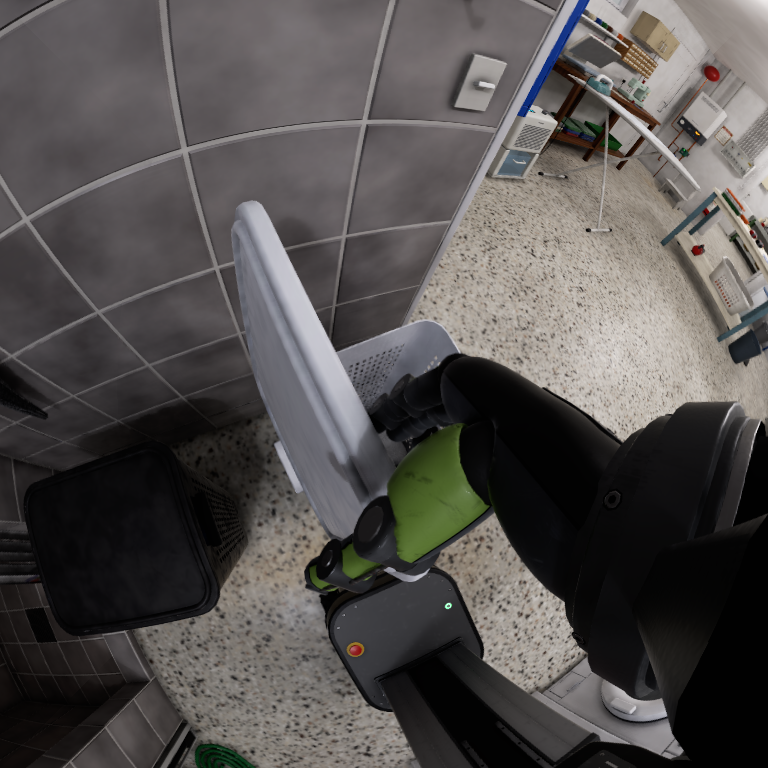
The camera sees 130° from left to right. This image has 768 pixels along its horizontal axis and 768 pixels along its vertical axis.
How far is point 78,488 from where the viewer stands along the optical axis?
0.43 meters

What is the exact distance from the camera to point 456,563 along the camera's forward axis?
1085mm

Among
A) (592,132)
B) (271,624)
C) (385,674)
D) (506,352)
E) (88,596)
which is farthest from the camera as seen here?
(592,132)

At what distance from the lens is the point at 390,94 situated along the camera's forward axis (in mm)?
284

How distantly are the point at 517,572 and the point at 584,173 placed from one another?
3397mm

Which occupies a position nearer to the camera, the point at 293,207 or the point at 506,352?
the point at 293,207

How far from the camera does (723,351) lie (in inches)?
82.12

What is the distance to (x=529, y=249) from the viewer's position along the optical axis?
1.74 m

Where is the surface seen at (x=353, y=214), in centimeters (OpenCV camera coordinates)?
(-4.5, -25.2, 46.2)

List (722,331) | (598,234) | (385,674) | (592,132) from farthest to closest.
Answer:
(592,132) → (722,331) → (598,234) → (385,674)

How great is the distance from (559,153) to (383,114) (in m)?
3.39

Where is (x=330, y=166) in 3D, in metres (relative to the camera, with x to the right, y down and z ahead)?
(-0.067, -0.271, 0.360)

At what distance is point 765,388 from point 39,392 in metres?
5.70

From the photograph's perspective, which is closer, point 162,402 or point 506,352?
point 162,402

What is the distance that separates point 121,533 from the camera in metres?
0.43

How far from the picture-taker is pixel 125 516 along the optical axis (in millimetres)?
447

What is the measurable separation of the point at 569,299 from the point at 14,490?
248.8cm

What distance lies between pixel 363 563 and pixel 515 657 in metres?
1.45

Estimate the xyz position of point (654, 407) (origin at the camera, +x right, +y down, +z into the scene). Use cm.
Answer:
(160.0, 13.9, 156.0)

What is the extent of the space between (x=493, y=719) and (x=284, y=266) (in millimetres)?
790

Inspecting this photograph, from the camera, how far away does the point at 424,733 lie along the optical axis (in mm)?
419

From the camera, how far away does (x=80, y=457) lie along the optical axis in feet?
2.50

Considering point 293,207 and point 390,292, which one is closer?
point 293,207
